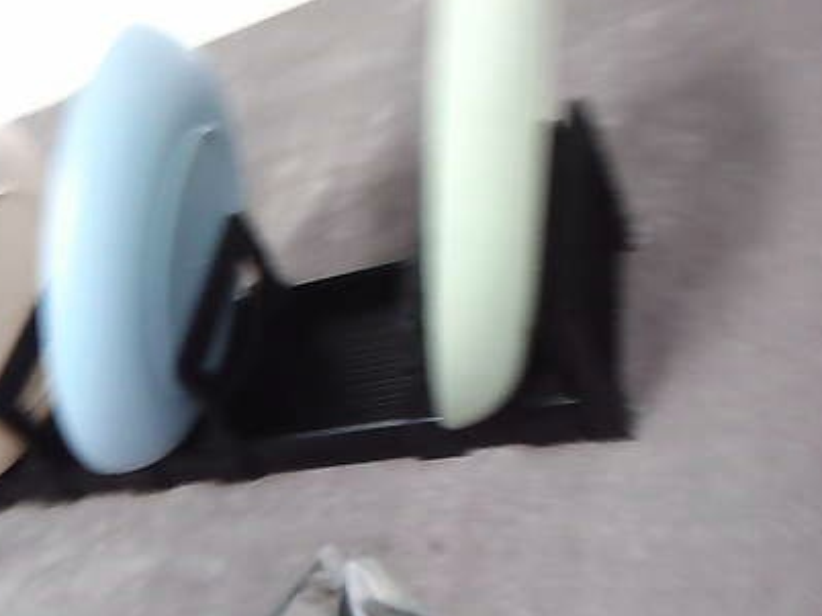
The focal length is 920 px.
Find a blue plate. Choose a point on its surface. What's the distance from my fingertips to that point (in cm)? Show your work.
Where the fingertips would meet: pixel (344, 582), depth ≈ 13.4 cm
Blue plate: pixel (146, 191), depth ≈ 34.1 cm
Forward = object depth - fingertip depth = 34.1 - 13.4 = 20.7 cm
Right of the fingertips ≈ -7.4 cm
Down from the fingertips ≈ -10.5 cm
Straight-line distance = √(forward² + right² + down²) = √(20.7² + (-7.4)² + (-10.5)²) = 24.4 cm
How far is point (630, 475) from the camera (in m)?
0.352
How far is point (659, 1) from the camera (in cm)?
53.1
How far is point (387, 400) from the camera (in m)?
0.431
